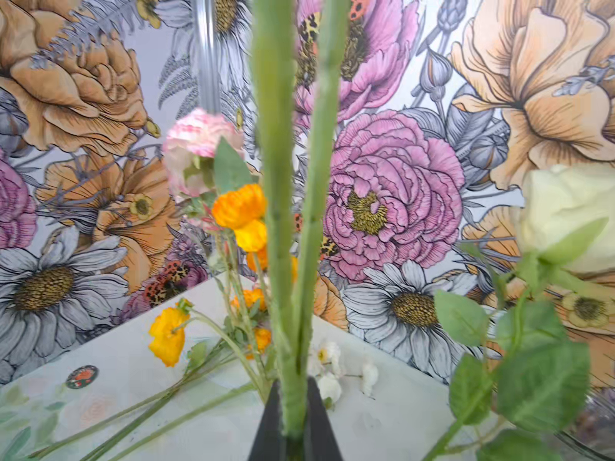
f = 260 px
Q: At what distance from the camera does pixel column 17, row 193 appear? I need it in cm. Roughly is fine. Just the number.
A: 46
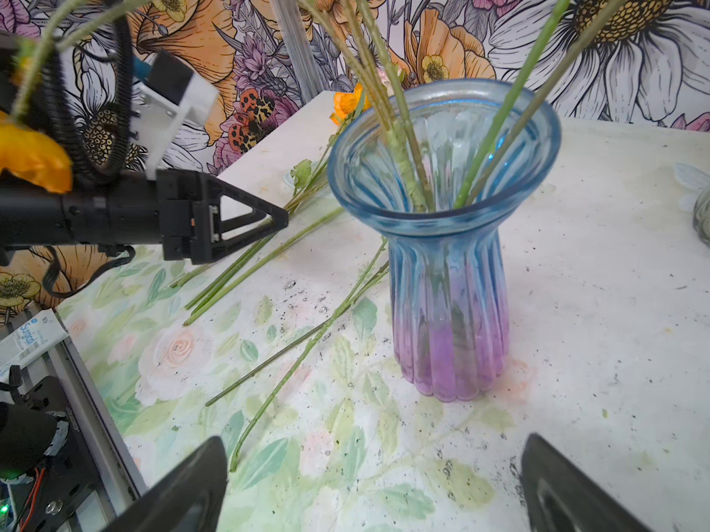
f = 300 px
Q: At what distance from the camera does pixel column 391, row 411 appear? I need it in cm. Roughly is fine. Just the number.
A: 28
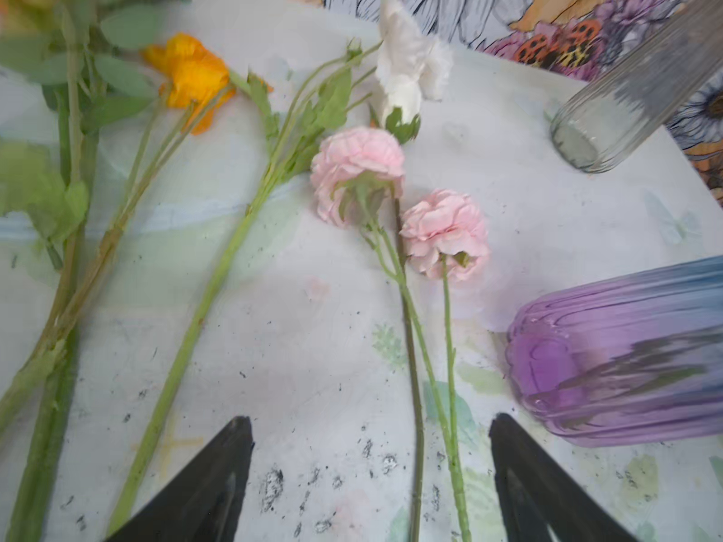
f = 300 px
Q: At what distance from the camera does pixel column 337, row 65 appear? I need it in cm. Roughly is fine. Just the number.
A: 34
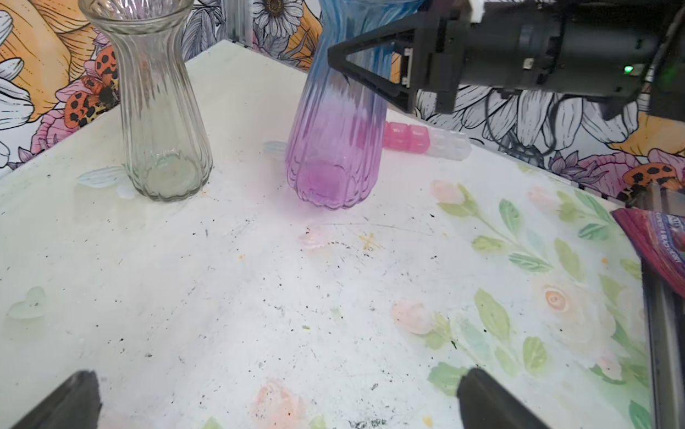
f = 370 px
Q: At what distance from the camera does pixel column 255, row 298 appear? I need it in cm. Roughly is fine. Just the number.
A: 38
